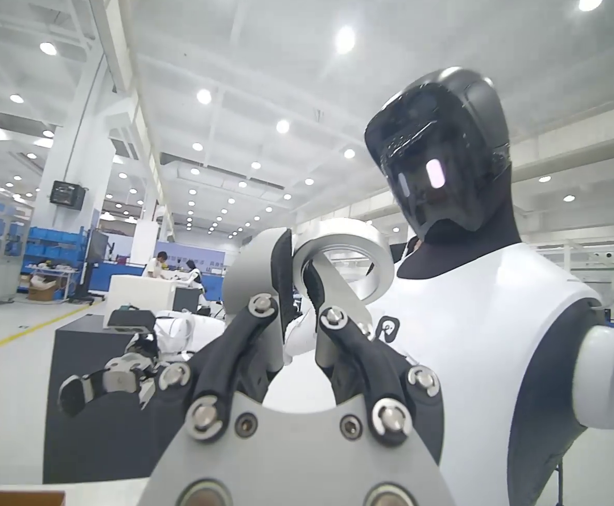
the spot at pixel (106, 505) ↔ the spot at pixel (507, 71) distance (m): 6.4
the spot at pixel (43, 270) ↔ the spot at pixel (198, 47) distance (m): 5.7
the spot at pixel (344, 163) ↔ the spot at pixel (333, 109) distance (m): 1.7
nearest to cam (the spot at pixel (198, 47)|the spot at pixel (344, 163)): spot at pixel (198, 47)
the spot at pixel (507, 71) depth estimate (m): 4.0
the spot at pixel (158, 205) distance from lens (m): 7.8
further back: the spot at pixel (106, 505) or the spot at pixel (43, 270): spot at pixel (43, 270)
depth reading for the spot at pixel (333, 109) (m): 5.3
